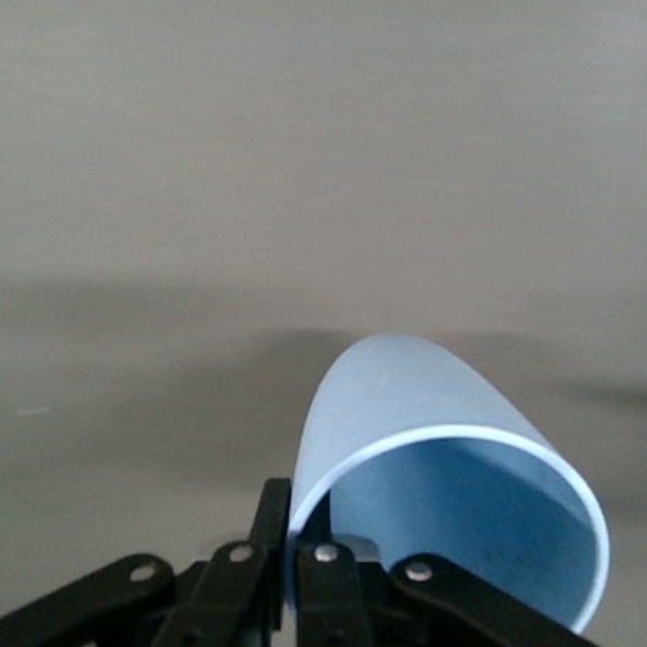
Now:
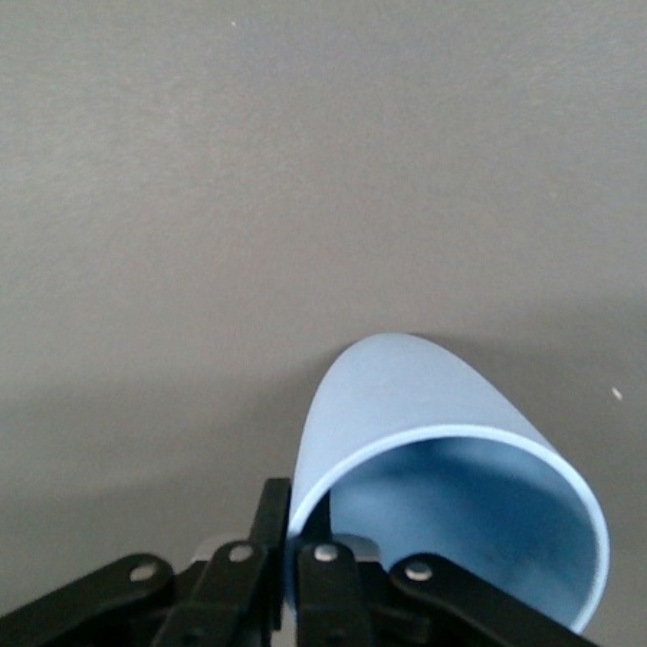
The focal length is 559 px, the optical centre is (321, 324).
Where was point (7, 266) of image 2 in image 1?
out of view
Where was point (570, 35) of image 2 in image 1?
out of view
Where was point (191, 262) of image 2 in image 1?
out of view
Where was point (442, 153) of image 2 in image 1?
out of view
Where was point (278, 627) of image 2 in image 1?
on the gripper
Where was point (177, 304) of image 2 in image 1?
out of view
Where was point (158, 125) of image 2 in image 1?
out of view
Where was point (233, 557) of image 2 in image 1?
on the gripper
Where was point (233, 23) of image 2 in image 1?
out of view
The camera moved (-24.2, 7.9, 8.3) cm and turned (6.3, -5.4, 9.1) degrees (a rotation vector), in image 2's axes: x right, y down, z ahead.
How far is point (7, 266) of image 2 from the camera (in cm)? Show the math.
In image 1: out of view, so can't triangulate
Estimated depth ≈ 24.3 cm
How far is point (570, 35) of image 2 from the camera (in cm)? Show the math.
In image 1: out of view, so can't triangulate
Estimated depth ≈ 20.9 cm
